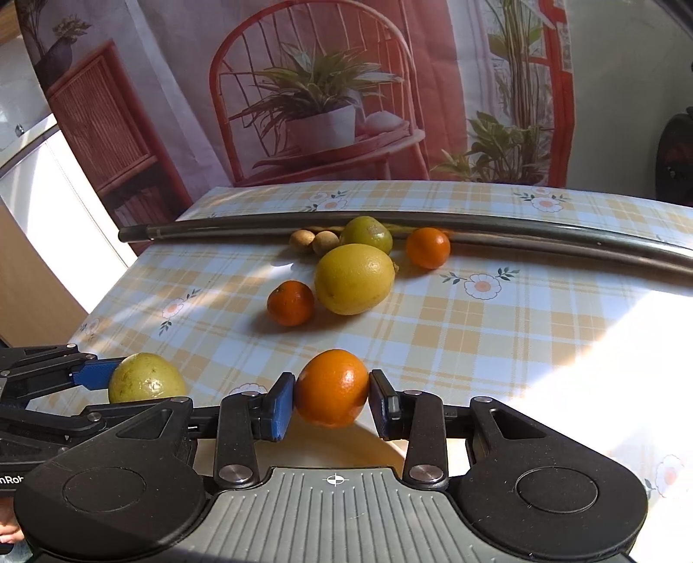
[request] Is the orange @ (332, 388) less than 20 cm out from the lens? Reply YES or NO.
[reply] YES
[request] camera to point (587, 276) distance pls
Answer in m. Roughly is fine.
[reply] Roughly 0.22 m from the viewpoint.
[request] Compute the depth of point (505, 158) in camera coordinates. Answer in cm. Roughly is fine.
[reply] 69 cm, roughly.
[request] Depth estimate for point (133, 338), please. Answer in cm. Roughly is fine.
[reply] I'd estimate 33 cm.
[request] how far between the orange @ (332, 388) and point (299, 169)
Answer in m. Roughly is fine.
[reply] Close to 0.61 m.
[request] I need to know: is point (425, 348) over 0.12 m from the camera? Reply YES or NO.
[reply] YES
